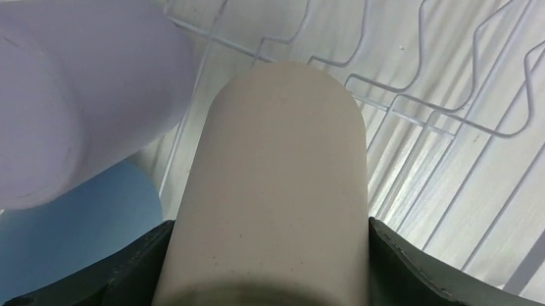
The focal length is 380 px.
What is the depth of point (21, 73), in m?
0.11
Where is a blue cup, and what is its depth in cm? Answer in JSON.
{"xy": [68, 234], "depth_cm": 18.0}
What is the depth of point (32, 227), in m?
0.17
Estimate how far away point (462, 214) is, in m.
0.30
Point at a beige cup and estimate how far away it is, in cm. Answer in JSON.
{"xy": [273, 229], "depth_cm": 9.9}
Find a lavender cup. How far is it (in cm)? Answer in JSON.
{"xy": [48, 92], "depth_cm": 10.9}
